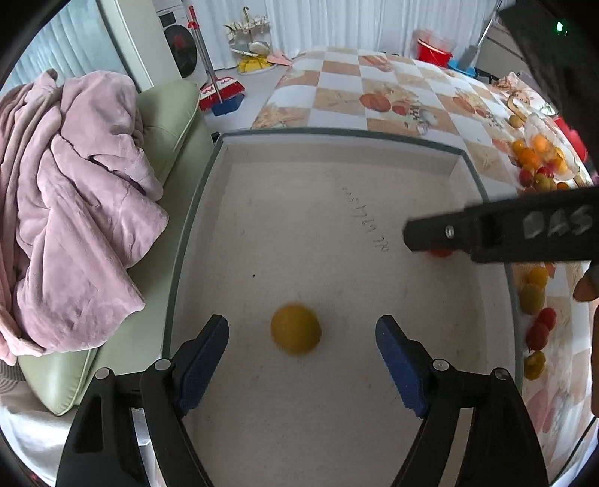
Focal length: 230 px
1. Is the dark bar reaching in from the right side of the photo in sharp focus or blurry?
It looks blurry.
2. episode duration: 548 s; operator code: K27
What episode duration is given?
548 s
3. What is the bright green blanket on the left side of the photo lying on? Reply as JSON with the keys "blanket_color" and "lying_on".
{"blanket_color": "pink, not bright green", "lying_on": "a pale green padded seat"}
4. If you measured from the camera, how much farther would the tray at (336, 134) be than the yellow fruit at (296, 329)?
around 42 mm
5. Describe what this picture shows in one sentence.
A gripper with two dark fingers is held over a shallow, pale tray containing a round yellow-orange object, with a checkered tablecloth, some fruit and a pink blanket around it.
6. How do pixel (348, 72) and pixel (195, 97) compare, which is closer to the camera?
pixel (348, 72)
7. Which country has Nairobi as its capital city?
Nairobi is the capital of Kenya.
8. Need depth of the point at (168, 112) from the camera.
around 452 mm
